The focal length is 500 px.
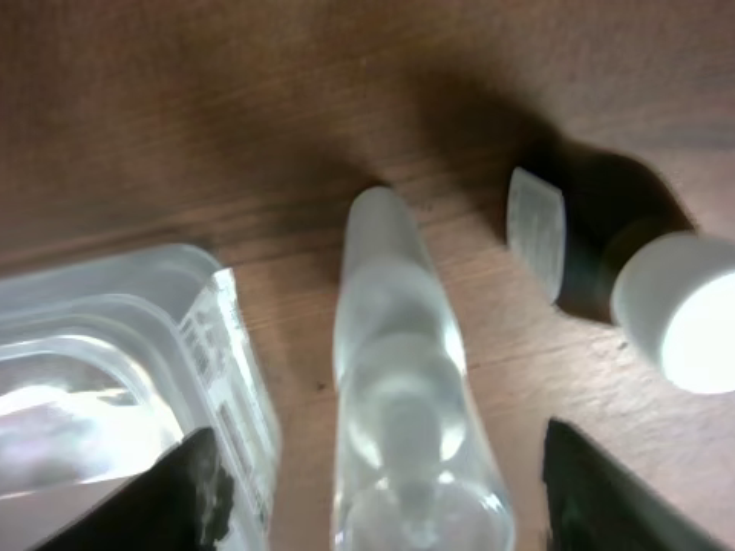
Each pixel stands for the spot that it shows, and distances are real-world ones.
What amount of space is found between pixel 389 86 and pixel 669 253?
11.7cm

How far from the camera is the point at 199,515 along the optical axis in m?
0.09

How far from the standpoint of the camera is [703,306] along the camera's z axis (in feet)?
0.32

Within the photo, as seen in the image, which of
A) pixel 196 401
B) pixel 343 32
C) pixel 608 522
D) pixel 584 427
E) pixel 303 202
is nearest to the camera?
pixel 608 522

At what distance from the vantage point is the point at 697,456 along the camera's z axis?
0.25m

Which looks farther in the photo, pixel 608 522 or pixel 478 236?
pixel 478 236

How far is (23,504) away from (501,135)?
0.30 m

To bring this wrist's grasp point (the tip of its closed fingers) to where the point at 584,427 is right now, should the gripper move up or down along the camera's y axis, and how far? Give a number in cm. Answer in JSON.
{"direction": "down", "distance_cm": 4.1}

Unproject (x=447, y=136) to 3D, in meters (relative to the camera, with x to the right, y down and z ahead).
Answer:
(0.031, -0.054, 0.193)

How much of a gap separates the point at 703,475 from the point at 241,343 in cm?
24.5

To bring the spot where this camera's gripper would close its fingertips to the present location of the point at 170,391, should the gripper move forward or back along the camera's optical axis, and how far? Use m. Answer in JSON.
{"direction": "forward", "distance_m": 0.040}

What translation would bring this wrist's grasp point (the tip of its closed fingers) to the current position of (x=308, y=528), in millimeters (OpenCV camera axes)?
(-31, 103, 173)

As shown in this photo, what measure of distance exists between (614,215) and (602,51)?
0.288 feet

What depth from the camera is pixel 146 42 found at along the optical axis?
0.18 metres

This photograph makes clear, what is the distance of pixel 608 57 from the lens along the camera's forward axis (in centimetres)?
18.3

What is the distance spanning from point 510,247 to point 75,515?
0.26 meters

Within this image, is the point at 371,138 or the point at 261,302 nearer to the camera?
the point at 371,138

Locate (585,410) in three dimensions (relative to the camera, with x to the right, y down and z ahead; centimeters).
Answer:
(10.6, 6.6, 24.2)

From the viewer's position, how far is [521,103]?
0.619 ft

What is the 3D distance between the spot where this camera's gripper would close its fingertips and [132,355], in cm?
7.2

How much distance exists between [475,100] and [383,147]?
39mm

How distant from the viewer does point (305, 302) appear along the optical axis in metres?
0.22

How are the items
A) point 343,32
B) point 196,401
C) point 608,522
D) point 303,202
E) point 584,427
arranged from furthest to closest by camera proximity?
1. point 584,427
2. point 303,202
3. point 343,32
4. point 196,401
5. point 608,522

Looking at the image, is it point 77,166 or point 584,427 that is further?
point 584,427

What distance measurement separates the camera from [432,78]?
18.5 cm

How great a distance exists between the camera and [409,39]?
0.18 metres

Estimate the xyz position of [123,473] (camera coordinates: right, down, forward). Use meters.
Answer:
(-0.126, 0.102, 0.253)
